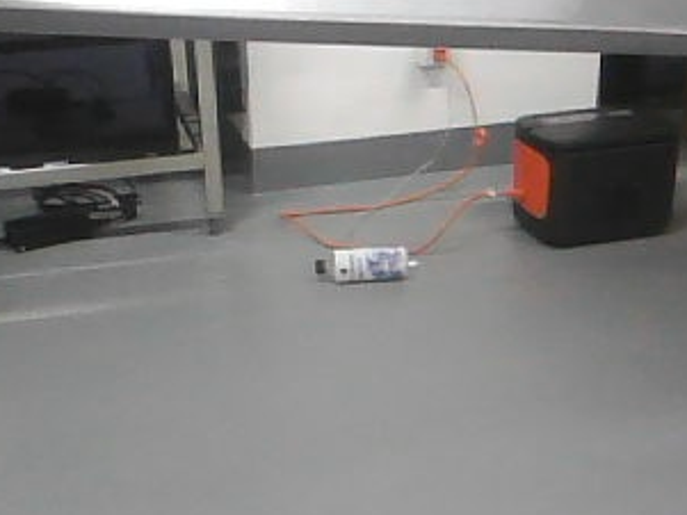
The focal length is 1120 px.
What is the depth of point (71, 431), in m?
1.793
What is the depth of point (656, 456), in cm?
166.0
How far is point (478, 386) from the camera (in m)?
1.903
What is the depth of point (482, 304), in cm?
220.6
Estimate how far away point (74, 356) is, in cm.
200.7
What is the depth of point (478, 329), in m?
2.061
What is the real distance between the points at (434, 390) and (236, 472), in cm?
38.5
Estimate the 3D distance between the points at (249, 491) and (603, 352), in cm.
66.5
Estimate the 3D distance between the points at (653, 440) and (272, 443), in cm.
59.2
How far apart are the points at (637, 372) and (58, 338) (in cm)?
104.2
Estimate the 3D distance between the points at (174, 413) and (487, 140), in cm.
130.9
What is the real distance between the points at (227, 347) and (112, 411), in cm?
25.9
